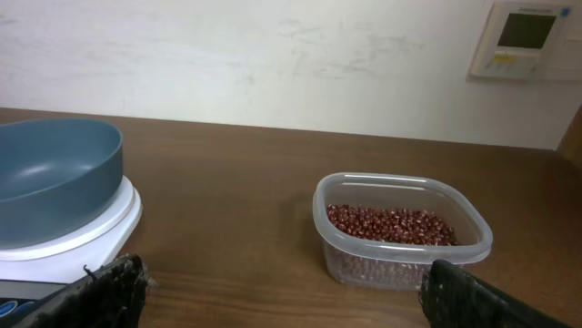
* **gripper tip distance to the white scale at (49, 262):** 28 cm
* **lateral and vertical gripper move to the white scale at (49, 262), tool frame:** left by 22 cm / down by 12 cm
